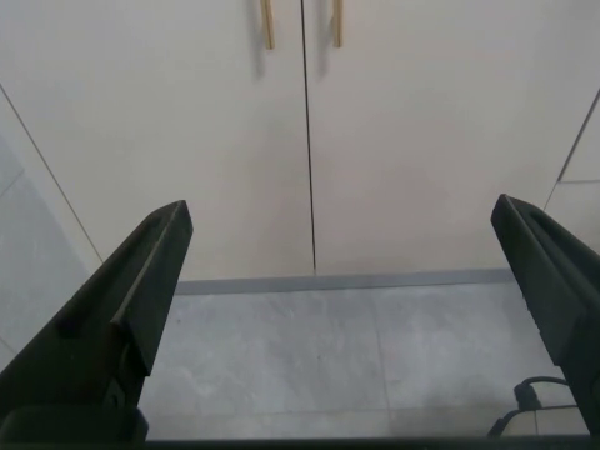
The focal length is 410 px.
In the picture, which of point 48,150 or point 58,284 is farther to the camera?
point 58,284

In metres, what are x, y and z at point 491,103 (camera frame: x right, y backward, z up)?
(0.274, -0.568, 0.174)

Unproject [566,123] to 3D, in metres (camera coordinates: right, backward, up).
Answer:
(0.400, -0.590, 0.153)

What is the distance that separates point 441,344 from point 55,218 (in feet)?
2.56

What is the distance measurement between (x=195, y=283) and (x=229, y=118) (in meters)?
0.48

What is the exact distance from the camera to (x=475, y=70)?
21.08 inches

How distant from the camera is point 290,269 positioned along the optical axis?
0.82 m

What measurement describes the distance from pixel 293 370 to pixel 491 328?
43.5 centimetres

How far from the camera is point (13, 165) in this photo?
63.6 cm

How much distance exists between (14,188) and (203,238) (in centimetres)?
30.2

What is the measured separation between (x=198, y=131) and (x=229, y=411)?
0.51 m

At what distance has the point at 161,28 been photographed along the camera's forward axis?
50.3cm

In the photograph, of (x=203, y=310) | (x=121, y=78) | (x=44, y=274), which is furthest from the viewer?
(x=203, y=310)

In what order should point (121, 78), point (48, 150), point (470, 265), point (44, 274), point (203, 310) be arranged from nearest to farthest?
point (121, 78) → point (48, 150) → point (44, 274) → point (470, 265) → point (203, 310)

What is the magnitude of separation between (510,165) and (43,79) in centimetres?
69.8

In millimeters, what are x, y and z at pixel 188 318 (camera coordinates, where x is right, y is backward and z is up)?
(-249, -910, -208)

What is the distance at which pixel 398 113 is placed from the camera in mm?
581

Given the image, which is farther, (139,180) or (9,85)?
(139,180)

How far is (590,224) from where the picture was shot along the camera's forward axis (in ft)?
2.40

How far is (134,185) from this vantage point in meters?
0.67

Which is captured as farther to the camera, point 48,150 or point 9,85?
point 48,150

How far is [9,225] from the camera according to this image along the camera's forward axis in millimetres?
636

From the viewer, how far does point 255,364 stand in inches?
32.33
